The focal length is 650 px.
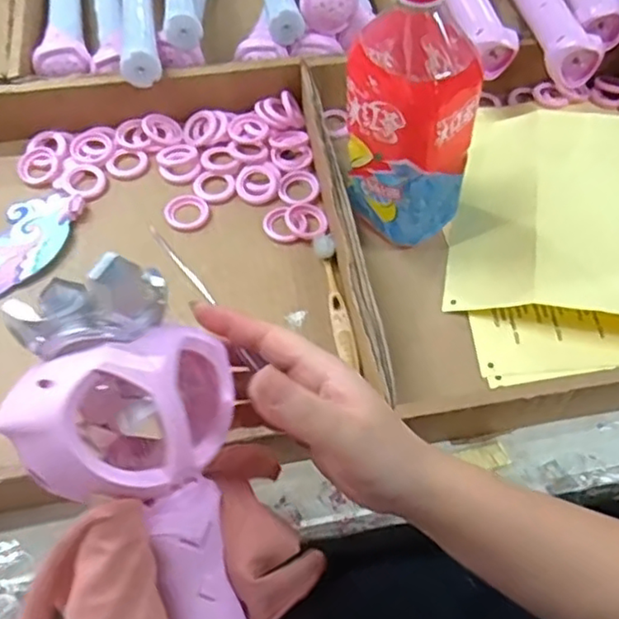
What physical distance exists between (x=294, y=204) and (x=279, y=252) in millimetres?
50

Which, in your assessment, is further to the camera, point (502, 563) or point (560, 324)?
point (560, 324)

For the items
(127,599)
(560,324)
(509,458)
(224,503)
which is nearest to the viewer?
(127,599)

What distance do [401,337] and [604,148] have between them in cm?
24.4

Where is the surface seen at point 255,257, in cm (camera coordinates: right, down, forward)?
(-4.5, -4.3, 56.6)

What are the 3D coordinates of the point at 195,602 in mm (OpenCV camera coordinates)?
(-53, 137, 302)

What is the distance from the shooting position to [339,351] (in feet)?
1.66

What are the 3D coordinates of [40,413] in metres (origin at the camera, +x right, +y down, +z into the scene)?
(-0.107, 0.042, 0.268)

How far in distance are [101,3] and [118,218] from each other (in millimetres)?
270

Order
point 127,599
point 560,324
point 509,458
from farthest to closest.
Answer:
point 560,324 > point 509,458 > point 127,599

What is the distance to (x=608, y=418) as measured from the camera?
480 mm

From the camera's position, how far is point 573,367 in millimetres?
488

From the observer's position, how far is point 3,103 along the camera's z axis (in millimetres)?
621

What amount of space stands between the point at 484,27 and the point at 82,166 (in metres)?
0.38

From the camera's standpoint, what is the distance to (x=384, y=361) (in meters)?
0.45

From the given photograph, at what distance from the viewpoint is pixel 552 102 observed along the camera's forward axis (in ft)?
2.17

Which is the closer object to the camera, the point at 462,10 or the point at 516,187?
the point at 516,187

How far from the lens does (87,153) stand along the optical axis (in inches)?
24.57

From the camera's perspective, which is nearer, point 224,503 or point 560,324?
point 224,503

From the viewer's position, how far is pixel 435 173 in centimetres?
49.4

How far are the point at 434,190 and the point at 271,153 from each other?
0.578ft

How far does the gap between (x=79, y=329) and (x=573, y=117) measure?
47.1cm

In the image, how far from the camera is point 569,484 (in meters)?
0.45
